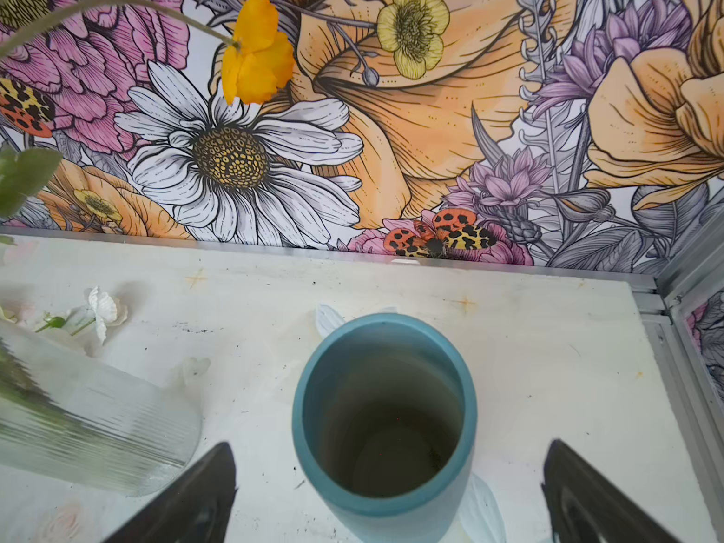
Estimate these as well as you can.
**What is the projected distance from the fingertips to the vase at pixel x=51, y=413 along the approach direction in cm? Round it. Leave out the unit.**
9

**Would the gripper have to move left or right to meet the vase at pixel x=51, y=413?**
left

